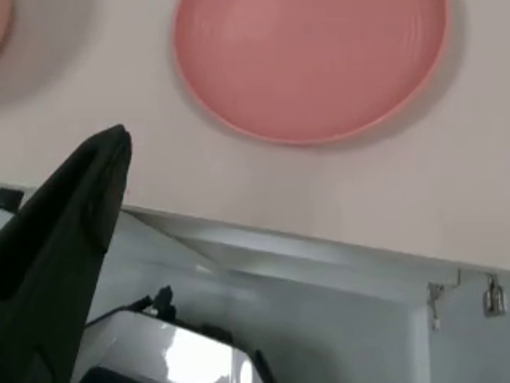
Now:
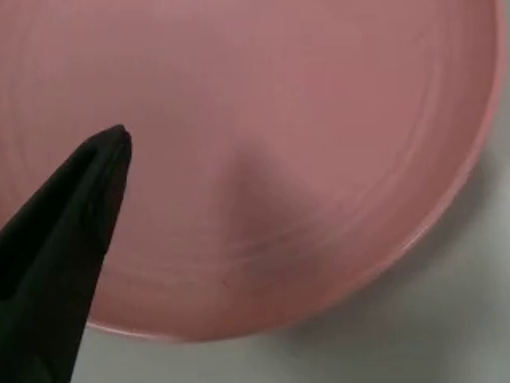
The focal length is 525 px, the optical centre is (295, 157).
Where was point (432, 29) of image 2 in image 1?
[418, 17]
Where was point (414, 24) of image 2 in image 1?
[410, 15]
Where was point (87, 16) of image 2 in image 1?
[245, 13]
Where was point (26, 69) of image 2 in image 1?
[215, 38]
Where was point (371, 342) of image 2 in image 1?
[391, 151]
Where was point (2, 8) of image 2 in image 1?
[203, 8]
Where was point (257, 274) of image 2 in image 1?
[338, 124]
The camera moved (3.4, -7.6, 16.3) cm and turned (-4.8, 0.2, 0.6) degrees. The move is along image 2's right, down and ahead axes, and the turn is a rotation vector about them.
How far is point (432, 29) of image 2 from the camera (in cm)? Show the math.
Same point in image 1: (418, 17)
Lens distortion: small
With the camera's turn undone = (418, 17) rotated by (4.8, -0.2, -0.6) degrees = (418, -32)
Shift in y = -32 - 29 = -61 px
Pixels from centre = -32 - 157 = -189 px
Depth = (focal length * move down - pixels from centre * move ahead) / shift = (525 * (-7.6) - (-189) * 16.3) / (-61) = (-3990 - (-3080.7)) / (-61) = -909.3 / (-61) = 14.9 cm
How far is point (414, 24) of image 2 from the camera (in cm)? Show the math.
Same point in image 1: (410, 15)
Lens distortion: small
With the camera's turn undone = (410, 15) rotated by (4.8, -0.2, -0.6) degrees = (409, -35)
Shift in y = -35 - 24 = -59 px
Pixels from centre = -35 - 157 = -192 px
Depth = (focal length * move down - pixels from centre * move ahead) / shift = (525 * (-7.6) - (-192) * 16.3) / (-59) = (-3990 - (-3129.6)) / (-59) = -860.4 / (-59) = 14.6 cm
